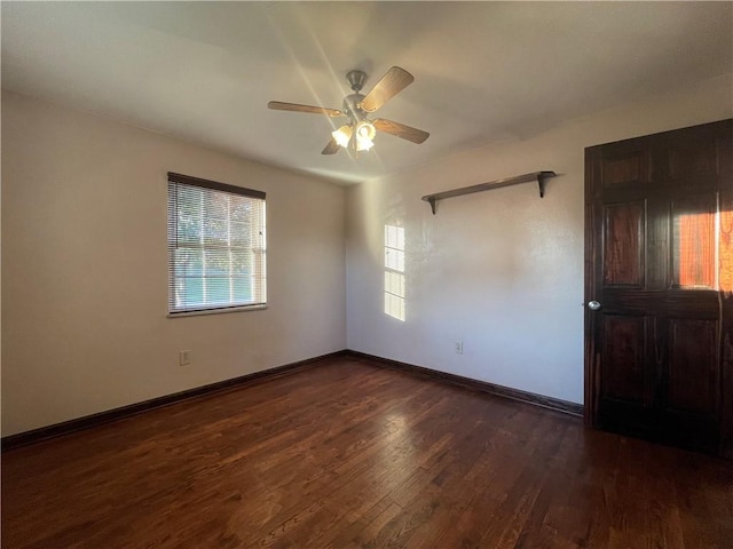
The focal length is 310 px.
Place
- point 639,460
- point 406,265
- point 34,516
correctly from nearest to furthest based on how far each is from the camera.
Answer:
point 34,516 < point 639,460 < point 406,265

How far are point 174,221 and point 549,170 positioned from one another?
3417mm

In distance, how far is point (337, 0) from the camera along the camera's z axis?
1.42m

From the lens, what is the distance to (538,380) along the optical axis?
109 inches

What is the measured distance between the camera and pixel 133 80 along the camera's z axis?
200 centimetres

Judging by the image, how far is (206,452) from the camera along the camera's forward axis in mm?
2074

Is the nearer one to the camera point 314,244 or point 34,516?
point 34,516

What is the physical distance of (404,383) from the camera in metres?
3.34

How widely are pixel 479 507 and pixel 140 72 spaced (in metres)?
3.17

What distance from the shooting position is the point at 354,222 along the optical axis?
4406 millimetres

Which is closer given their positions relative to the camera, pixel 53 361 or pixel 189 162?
pixel 53 361

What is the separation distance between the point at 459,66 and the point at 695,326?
2260 millimetres

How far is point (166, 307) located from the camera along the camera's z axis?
111 inches

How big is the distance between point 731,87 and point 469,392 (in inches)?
116

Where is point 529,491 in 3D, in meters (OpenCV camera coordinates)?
(0.89, 1.19, 1.69)

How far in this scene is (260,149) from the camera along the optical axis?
3121 millimetres

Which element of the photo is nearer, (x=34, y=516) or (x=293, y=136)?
(x=34, y=516)

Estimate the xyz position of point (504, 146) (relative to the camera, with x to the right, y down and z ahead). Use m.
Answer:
(1.33, -1.23, 2.98)

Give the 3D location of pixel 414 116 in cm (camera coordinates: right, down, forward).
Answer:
(38, -126, 245)

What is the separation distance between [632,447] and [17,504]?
3646mm

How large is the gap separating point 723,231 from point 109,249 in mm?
4369

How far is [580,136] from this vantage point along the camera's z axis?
8.41 ft

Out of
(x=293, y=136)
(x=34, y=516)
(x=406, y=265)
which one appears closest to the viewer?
(x=34, y=516)
